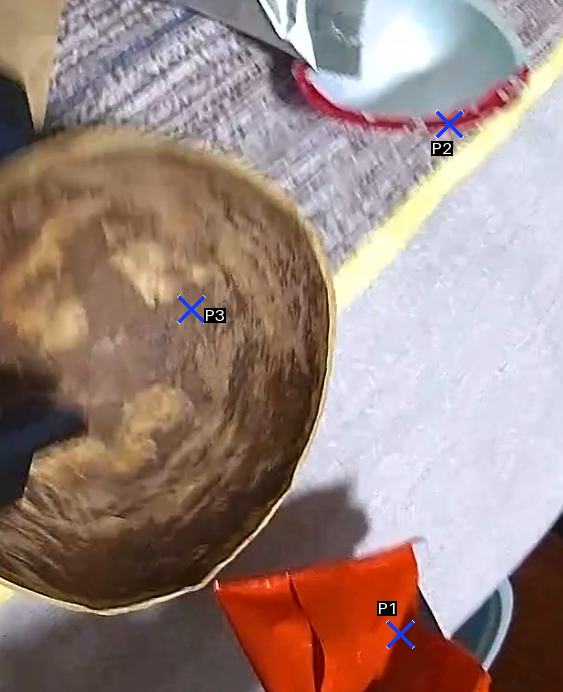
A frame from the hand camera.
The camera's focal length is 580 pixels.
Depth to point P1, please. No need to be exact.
15 cm.
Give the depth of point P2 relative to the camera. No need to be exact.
14 cm.
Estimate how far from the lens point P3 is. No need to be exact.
14 cm.
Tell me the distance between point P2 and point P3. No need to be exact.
8 cm.
